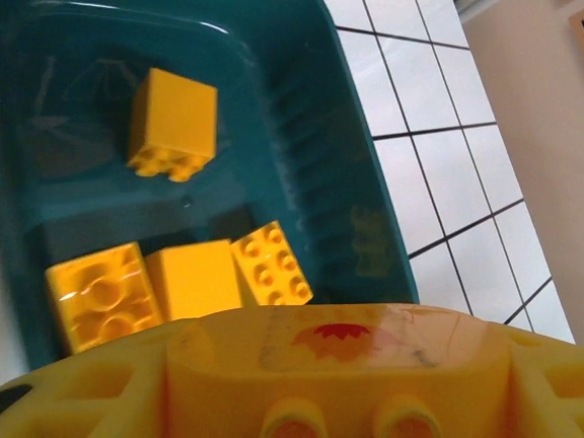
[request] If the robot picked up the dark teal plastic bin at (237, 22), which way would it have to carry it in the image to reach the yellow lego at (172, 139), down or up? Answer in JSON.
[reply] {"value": "down"}
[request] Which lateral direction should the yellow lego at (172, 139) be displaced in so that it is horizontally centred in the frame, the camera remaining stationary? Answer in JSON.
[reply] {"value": "right"}
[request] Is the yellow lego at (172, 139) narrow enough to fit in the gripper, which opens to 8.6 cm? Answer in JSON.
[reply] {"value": true}
